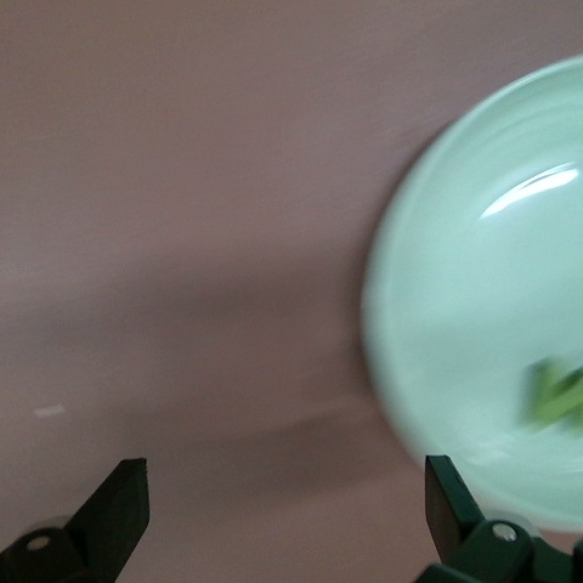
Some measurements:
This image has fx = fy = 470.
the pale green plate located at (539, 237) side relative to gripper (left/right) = right
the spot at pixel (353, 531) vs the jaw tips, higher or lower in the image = lower
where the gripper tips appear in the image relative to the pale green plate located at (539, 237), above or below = below
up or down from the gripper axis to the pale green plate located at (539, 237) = up
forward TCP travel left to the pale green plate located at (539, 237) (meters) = 0.054
